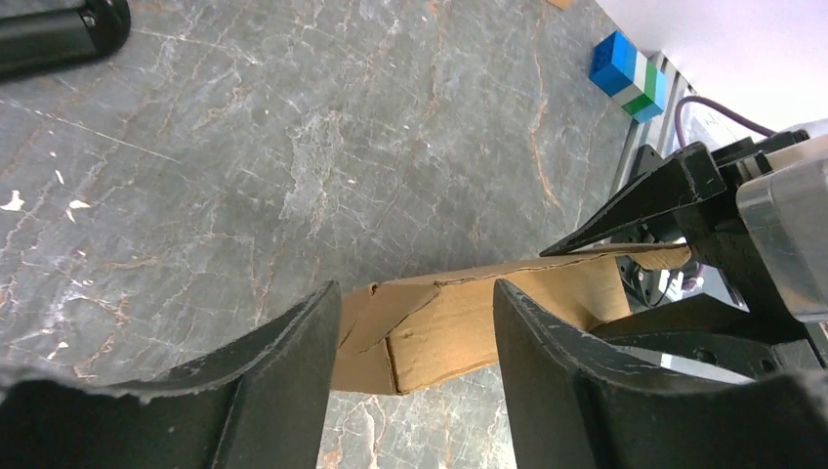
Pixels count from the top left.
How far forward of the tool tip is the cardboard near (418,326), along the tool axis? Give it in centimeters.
About 1.1 cm, forward only.
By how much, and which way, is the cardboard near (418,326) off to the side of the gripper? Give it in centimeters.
My estimate is 0.1 cm to the right.
